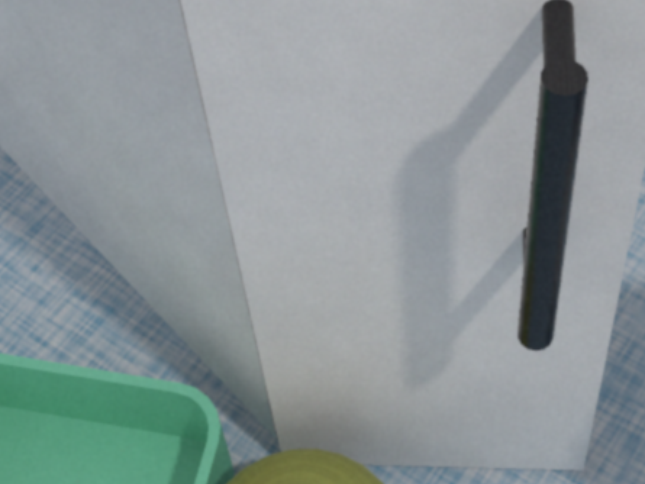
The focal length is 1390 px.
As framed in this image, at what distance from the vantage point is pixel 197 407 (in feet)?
1.806

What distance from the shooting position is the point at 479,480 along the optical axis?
56.7 centimetres

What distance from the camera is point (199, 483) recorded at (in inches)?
20.77

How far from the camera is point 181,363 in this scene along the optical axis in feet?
1.991

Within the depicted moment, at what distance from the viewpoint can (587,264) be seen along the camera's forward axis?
433 millimetres

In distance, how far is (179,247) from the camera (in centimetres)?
51.9

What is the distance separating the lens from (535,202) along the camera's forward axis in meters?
0.348

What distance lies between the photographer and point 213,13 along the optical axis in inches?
13.68

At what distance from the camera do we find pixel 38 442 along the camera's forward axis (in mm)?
588
